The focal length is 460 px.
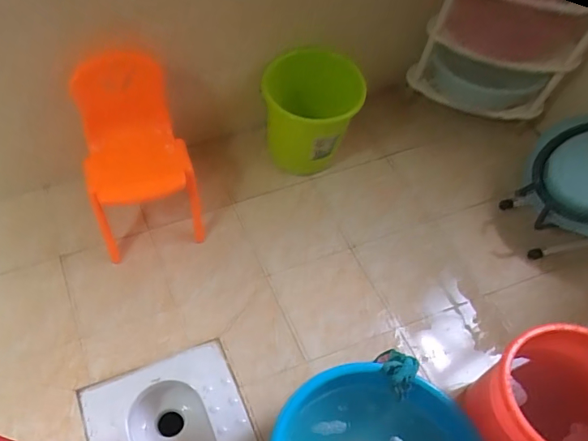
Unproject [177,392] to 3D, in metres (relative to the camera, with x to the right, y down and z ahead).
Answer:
(-0.334, 0.489, 1.211)

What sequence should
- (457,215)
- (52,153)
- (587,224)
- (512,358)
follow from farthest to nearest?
(457,215), (587,224), (52,153), (512,358)

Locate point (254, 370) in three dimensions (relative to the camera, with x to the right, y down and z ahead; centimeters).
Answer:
(-12.0, 42.9, 125.9)

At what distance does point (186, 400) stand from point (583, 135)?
143.3 centimetres

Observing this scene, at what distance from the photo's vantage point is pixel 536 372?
45.35 inches

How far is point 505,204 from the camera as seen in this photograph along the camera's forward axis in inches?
66.35

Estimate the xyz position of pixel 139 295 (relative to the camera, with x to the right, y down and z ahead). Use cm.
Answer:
(-47.3, 23.0, 131.6)

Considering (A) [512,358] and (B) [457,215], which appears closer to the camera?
(A) [512,358]

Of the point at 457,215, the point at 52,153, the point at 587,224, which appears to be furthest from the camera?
the point at 457,215

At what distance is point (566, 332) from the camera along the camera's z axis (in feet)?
3.666

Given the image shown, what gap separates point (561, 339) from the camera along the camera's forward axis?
1.122 meters

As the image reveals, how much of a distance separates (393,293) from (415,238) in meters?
0.206

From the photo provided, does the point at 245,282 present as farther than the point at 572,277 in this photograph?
No

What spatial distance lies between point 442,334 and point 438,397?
0.318m

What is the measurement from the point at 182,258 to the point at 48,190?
50.7cm

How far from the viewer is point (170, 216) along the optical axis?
1.413 metres

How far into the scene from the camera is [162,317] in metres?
1.297

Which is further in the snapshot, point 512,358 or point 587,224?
point 587,224

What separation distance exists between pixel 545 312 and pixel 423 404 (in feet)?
1.874

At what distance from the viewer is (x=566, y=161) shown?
1.585 meters

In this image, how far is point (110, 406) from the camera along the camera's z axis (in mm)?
1147

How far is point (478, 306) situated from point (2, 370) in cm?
143.9

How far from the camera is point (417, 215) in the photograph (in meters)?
1.607
